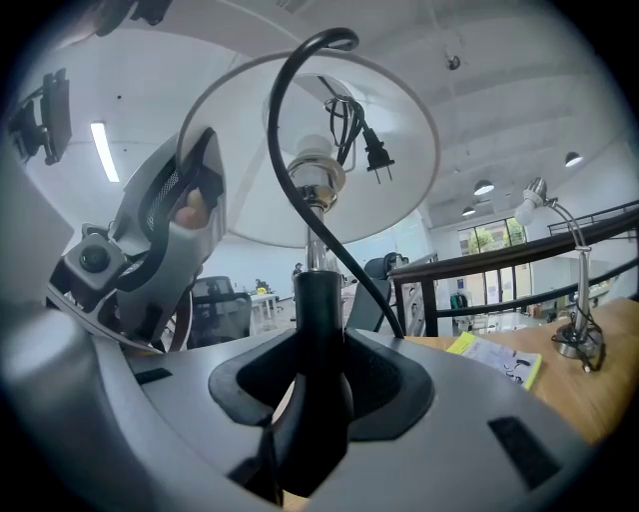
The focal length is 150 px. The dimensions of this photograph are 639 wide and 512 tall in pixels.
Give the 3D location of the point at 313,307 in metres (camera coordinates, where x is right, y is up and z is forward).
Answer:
(-0.005, -0.034, 0.094)

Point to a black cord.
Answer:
(274,122)

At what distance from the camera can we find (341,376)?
0.091 metres

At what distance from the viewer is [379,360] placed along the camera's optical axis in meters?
0.062

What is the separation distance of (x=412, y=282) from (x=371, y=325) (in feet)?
0.973

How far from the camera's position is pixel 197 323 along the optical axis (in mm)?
775

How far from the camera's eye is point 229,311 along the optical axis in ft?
2.932

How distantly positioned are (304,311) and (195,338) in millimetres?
1131

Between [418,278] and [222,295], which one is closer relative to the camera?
[418,278]

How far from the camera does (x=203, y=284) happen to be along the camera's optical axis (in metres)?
0.880

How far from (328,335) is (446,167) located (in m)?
5.055

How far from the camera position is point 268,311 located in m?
4.035

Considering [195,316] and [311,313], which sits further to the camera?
[195,316]

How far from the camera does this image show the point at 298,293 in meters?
0.097

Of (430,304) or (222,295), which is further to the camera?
(222,295)

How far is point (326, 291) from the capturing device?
0.095 metres

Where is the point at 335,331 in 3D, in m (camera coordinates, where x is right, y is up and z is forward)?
(0.011, -0.052, 0.095)

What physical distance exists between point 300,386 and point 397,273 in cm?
74.1
